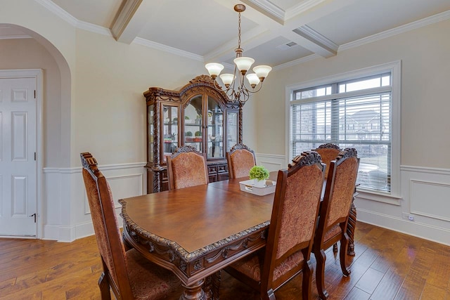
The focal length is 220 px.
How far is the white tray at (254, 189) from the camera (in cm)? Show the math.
Endpoints: (239, 188), (275, 188)
Actual span ≈ 33.3 cm
Span in the image = 275 - 239 = 36 px
Depth = focal length × actual span / span in the image = 220 × 33.3 / 36 = 203.5 cm
